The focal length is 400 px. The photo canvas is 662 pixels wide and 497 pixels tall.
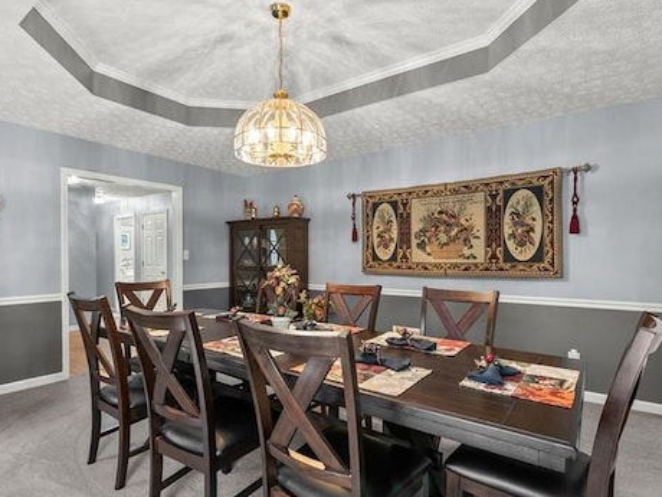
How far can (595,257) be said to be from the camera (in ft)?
11.0

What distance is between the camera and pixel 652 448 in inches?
99.5

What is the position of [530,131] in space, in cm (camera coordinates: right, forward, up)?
(174, 363, 102)

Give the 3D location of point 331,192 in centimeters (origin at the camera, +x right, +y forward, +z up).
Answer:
(0, 484, 67)

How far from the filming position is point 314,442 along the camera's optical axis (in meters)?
1.25

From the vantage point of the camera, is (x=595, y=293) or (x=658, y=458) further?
(x=595, y=293)

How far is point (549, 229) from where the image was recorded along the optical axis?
137 inches

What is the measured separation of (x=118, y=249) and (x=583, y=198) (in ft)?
22.3

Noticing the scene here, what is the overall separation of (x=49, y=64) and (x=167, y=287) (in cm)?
169

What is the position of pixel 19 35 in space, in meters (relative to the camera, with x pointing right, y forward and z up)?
(-1.77, 2.24, 1.20)

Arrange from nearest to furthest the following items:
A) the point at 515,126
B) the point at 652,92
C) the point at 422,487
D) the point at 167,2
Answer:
the point at 422,487 < the point at 167,2 < the point at 652,92 < the point at 515,126

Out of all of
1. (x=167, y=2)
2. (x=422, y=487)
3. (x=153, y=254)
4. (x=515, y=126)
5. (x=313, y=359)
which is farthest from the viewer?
(x=153, y=254)

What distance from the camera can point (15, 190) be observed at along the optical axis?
11.4 ft

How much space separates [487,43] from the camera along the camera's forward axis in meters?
2.70

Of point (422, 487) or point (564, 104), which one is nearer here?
point (422, 487)

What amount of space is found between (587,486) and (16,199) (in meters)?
4.43

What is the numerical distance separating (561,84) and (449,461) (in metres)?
2.67

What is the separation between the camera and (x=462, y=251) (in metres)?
3.92

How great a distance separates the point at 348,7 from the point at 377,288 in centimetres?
174

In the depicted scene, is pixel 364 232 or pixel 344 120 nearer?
pixel 344 120

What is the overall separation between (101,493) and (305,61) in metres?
2.97

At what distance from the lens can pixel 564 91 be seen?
9.89 ft

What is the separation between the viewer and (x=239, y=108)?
3.75 m
